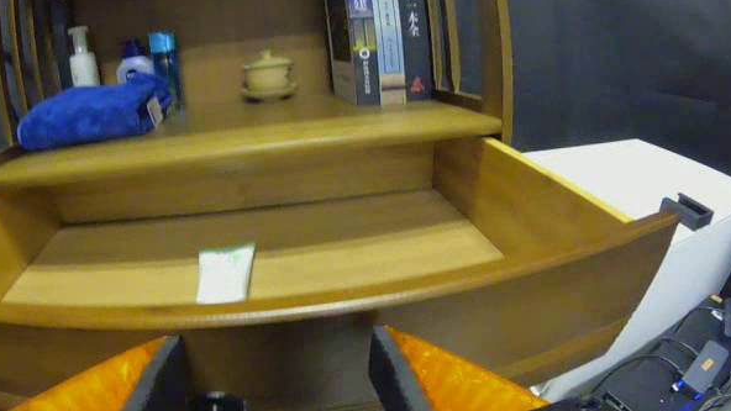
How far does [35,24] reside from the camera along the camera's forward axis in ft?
1.231

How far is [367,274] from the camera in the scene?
0.380 m

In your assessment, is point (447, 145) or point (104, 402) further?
point (447, 145)

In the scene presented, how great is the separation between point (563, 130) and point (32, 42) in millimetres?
1297

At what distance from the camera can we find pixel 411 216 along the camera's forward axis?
1.598ft

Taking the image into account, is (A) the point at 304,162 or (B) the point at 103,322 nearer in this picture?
(B) the point at 103,322

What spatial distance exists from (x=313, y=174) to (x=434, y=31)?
0.273 m

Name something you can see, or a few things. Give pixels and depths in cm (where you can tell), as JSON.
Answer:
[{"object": "small lidded cup", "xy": [266, 74], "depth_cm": 57.2}, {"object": "folded blue cloth", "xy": [91, 112], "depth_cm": 38.1}, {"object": "white box", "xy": [659, 183]}, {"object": "countertop", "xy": [264, 133], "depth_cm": 38.8}]

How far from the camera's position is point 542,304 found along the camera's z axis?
0.219 meters

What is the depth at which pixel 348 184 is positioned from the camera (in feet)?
1.735

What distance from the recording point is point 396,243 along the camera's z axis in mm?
432

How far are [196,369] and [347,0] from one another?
48.4 centimetres

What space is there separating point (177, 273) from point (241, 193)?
0.161 meters

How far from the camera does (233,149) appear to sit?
33.9 cm

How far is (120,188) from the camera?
1.465 feet

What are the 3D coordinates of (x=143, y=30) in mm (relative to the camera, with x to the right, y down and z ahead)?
(-369, -350, 559)

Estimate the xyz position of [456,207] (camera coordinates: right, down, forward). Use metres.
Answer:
(0.115, 0.005, 0.501)

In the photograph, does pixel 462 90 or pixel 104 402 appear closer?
pixel 104 402
